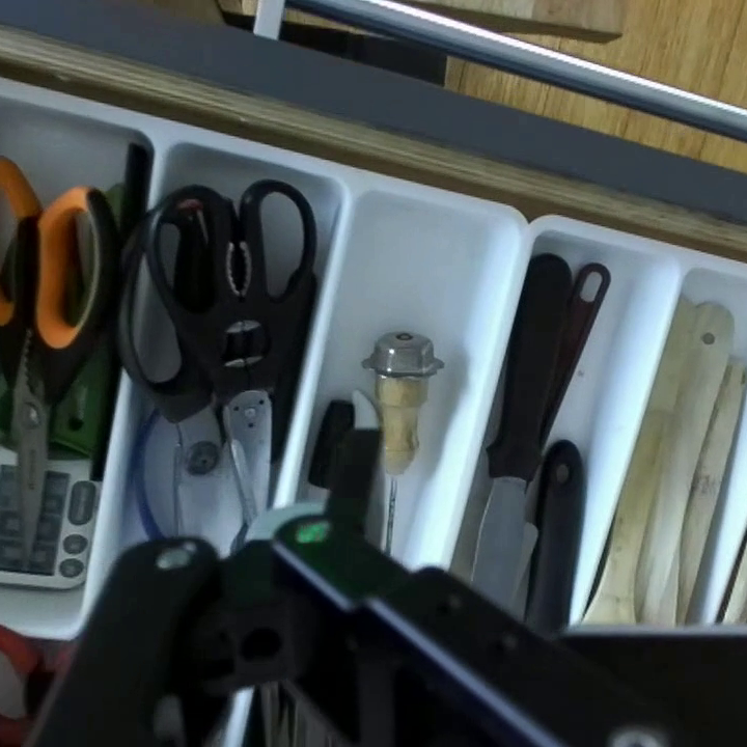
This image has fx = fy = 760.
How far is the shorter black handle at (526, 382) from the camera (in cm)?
44.9
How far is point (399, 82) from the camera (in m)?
0.321
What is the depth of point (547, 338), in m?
0.448
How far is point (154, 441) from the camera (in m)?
0.404
